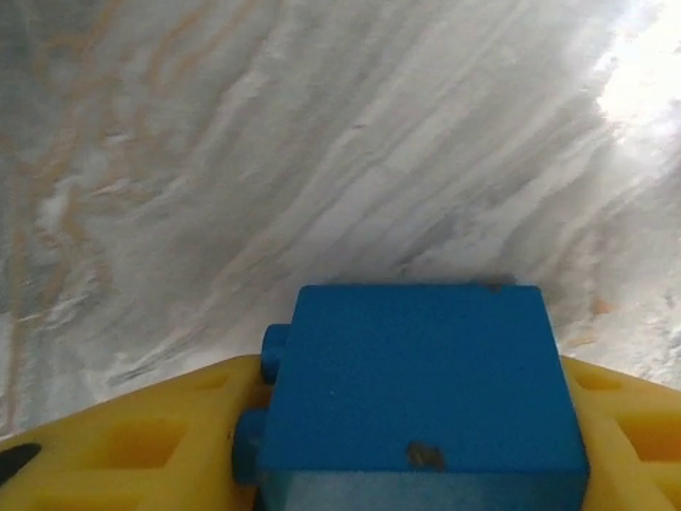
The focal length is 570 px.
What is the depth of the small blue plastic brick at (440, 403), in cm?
7.2
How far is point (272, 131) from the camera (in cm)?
8.1
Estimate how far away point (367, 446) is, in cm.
6.5
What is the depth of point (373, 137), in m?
0.08
